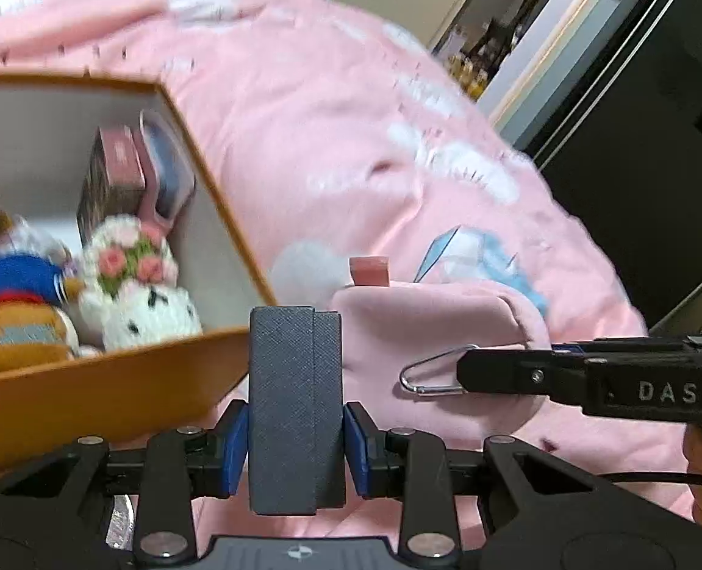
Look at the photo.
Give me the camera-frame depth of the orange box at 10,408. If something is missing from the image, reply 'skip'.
14.1 centimetres
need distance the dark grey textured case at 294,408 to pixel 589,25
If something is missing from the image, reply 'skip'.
224.0 centimetres
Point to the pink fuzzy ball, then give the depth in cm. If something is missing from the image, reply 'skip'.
skip
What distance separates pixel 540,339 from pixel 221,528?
18.5 centimetres
